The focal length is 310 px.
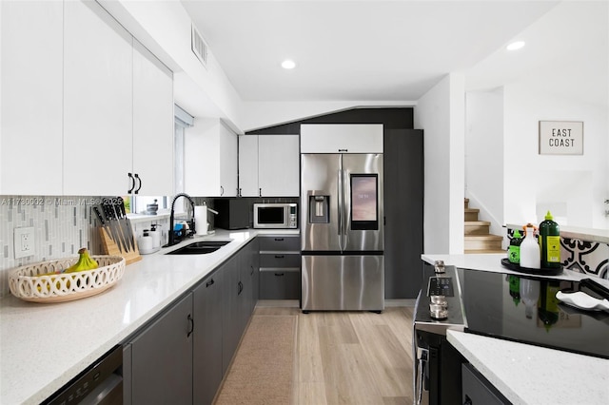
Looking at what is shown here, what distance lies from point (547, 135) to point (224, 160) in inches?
187

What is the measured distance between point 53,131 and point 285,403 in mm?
1941

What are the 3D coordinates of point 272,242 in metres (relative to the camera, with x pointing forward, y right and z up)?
(3.71, -0.38, -0.49)

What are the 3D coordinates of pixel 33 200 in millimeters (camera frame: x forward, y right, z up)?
(1337, -1174, 10)

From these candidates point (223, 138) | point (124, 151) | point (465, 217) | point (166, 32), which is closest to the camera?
point (124, 151)

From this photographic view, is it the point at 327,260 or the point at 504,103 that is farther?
the point at 504,103

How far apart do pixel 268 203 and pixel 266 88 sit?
1.42 meters

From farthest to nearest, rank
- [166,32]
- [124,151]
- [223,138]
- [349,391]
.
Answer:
[223,138]
[349,391]
[166,32]
[124,151]

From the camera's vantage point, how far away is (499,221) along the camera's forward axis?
446 centimetres

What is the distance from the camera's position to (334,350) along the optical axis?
2.68 m

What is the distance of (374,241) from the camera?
354 centimetres

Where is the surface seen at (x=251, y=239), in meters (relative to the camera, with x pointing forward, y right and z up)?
(3.27, -0.56, -0.39)

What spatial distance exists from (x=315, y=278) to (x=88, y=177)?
2.69 metres

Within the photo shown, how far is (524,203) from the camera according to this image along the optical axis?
14.5 feet

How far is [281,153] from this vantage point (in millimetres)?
4031

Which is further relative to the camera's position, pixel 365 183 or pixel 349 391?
pixel 365 183

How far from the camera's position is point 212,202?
3.89 meters

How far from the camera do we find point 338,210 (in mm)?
3525

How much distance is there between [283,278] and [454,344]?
293 cm

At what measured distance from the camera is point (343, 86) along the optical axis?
140 inches

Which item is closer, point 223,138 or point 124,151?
point 124,151

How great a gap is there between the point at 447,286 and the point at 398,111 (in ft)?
11.1

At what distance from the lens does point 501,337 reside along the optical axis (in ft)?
2.86
